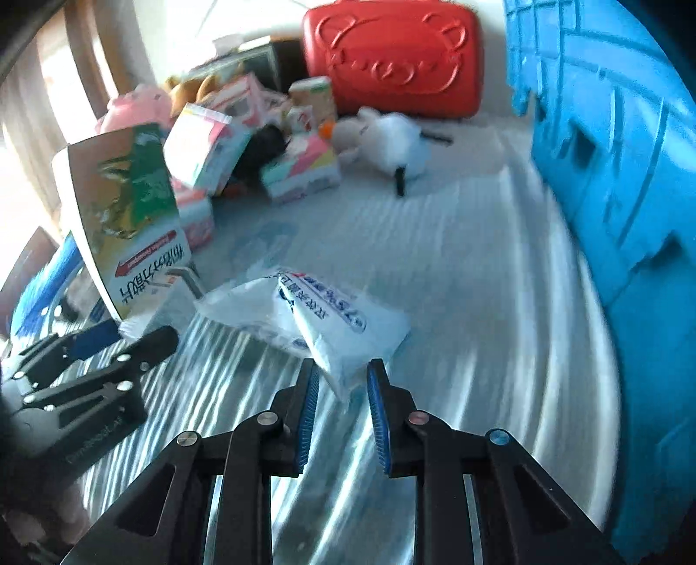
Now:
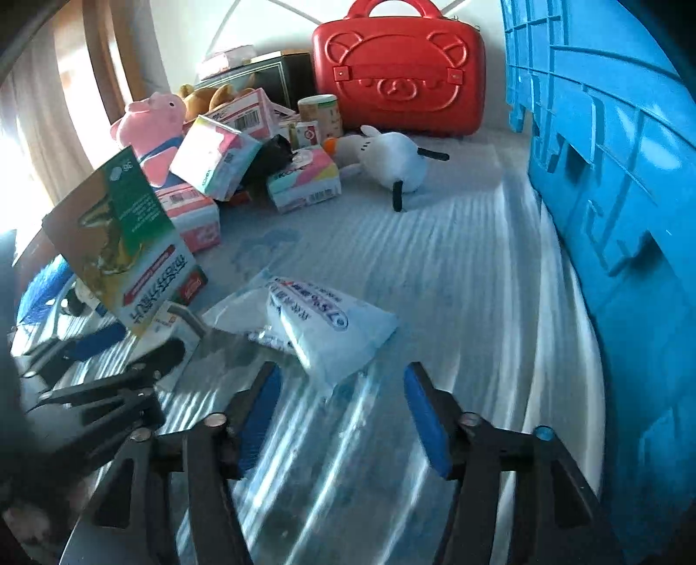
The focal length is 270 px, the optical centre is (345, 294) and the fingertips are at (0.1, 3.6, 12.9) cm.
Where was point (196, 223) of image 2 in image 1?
[188, 219]
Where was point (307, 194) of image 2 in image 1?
[304, 182]
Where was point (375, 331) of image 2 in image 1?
[391, 334]
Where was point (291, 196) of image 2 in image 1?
[287, 186]
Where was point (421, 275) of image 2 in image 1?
[430, 270]
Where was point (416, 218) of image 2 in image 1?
[420, 206]
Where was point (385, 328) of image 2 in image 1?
[400, 330]
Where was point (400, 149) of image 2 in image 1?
[401, 134]
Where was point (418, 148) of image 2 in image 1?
[420, 132]
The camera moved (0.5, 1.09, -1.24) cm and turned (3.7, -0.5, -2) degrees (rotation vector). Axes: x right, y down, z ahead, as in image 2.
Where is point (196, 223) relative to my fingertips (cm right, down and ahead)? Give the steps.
Match in image 1: (188, 219)
Lens distortion: too large to triangulate
Depth by eye ≈ 22.0 cm
Right of the camera ≈ -14.0 cm
Down from the camera ≈ -6.6 cm
From the fingertips = (right, down, depth) - fingertips = (-14.0, -6.6, 22.0) - (0.1, 3.6, 12.9) = (-14.1, -10.2, 9.1) cm
Between the fingers? no
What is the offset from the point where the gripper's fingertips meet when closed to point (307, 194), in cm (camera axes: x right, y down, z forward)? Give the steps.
Match in image 1: (304, 182)
Lens distortion: small
With the camera's turn undone = (304, 182) rotated by (-3.7, 0.5, 2) degrees = (311, 201)
Shift in y = 201 - 194 = 7 px, too small to triangulate
Depth by eye ≈ 26.7 cm
Right of the camera ≈ -3.9 cm
Down from the camera ≈ -10.5 cm
From the fingertips = (right, down, depth) - fingertips = (-3.9, -10.5, 26.7) - (0.1, 3.6, 12.9) = (-4.0, -14.1, 13.8) cm
Between the fingers? no
